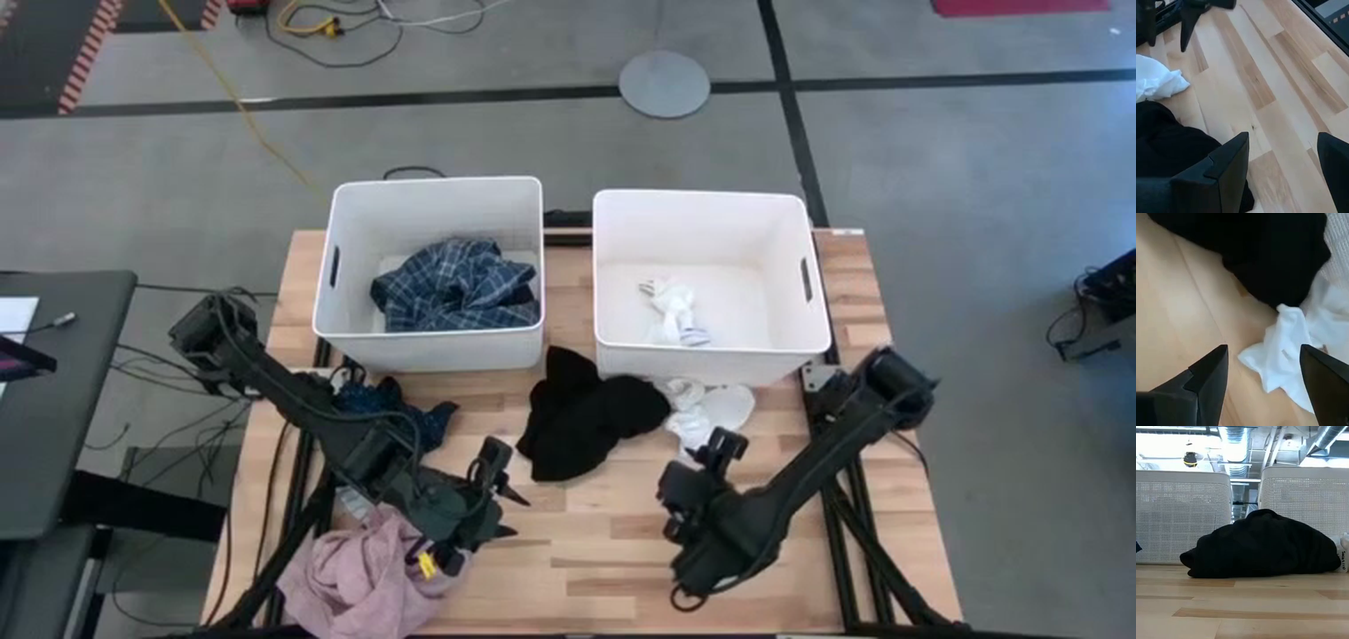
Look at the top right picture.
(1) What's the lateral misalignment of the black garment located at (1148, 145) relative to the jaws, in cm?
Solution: I'd say 16.8 cm to the left.
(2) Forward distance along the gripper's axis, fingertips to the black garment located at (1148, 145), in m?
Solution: 0.122 m forward.
